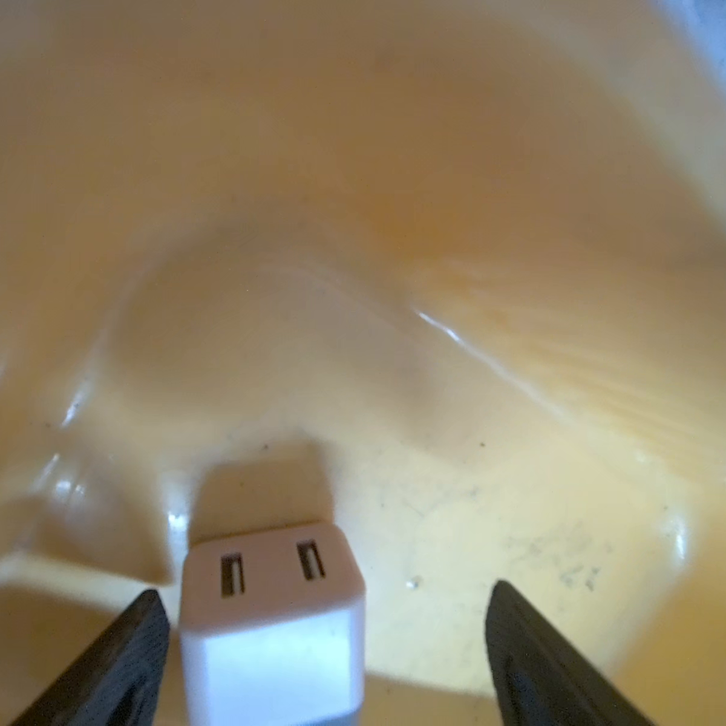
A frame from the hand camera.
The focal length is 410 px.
The distance from the fingertips to the pinkish-tan plug at (270, 628) is 0.7 in.
